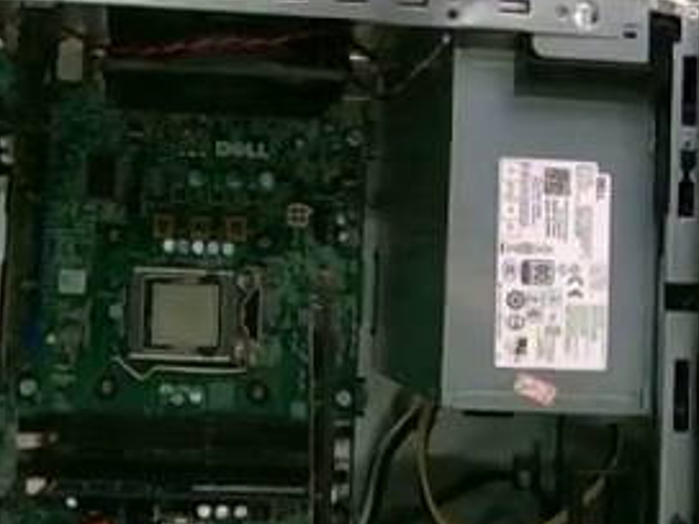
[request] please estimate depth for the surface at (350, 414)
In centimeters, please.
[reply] Around 51.8 cm.
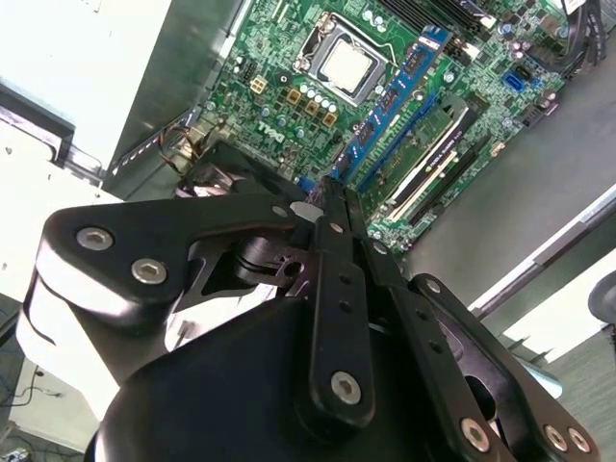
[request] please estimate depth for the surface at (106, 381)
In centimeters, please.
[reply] Around 7.1 cm.
